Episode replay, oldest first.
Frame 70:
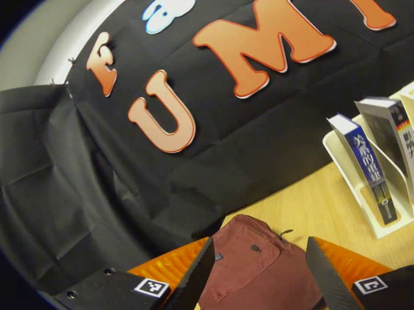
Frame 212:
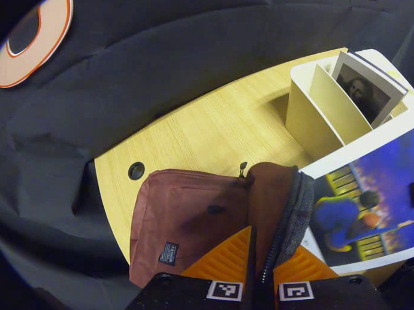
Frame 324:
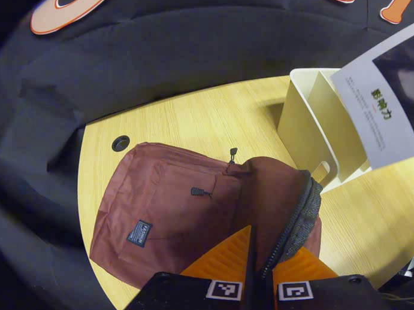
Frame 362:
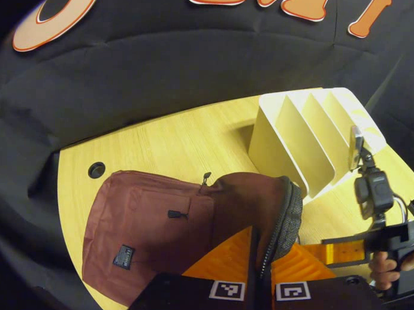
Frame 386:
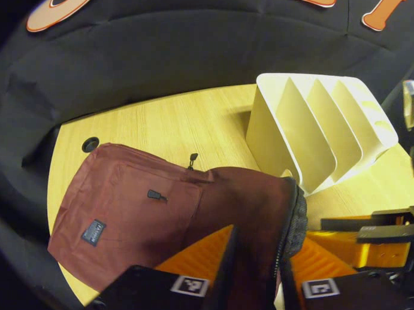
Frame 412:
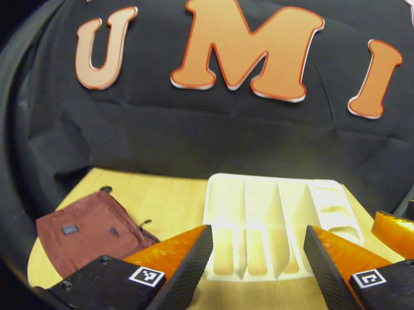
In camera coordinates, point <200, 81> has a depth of 488 mm.
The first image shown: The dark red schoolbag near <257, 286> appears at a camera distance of 305 mm.
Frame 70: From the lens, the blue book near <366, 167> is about 229 mm away.
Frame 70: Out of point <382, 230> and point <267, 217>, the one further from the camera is point <267, 217>.
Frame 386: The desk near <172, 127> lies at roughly 508 mm from the camera.
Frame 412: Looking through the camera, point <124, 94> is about 537 mm away.
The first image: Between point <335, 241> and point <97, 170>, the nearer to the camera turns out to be point <335, 241>.
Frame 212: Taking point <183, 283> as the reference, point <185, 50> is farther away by 285 mm.
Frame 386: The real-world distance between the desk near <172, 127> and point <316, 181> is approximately 388 mm.
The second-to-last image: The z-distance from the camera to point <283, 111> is 416 mm.
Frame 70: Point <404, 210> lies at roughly 211 mm from the camera.
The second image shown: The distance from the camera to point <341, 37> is 423 mm.
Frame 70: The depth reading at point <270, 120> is 580 mm.
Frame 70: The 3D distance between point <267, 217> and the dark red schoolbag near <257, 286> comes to 338 mm.
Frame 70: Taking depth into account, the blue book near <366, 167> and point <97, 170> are 1013 mm apart.
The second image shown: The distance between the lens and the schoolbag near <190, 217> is 342 mm.
